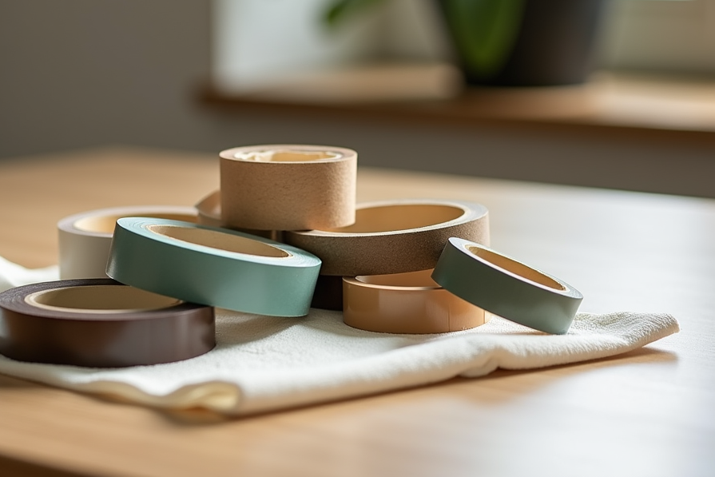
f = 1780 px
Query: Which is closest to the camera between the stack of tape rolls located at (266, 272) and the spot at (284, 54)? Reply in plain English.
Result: In the comparison between the stack of tape rolls located at (266, 272) and the spot at (284, 54), the closer to the camera is the stack of tape rolls located at (266, 272).
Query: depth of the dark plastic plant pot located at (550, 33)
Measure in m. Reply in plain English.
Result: The dark plastic plant pot located at (550, 33) is at a depth of 1.917 meters.
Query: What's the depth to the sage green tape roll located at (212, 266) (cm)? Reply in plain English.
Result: Relative to the camera, the sage green tape roll located at (212, 266) sits at a depth of 81.7 centimeters.
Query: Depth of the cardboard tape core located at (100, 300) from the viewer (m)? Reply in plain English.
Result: The cardboard tape core located at (100, 300) sits 0.869 meters from the camera.
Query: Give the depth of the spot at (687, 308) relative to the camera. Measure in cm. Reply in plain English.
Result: The z-distance from the camera to the spot at (687, 308) is 94.0 centimeters.
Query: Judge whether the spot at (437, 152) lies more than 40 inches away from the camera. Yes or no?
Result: yes
